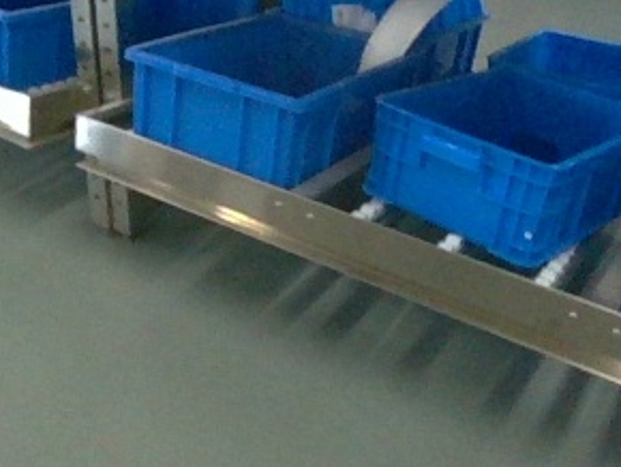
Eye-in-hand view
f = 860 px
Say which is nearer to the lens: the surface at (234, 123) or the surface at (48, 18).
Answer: The surface at (234, 123).
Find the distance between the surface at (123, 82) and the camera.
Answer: Roughly 5.2 feet.
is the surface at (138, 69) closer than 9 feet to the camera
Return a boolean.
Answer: True
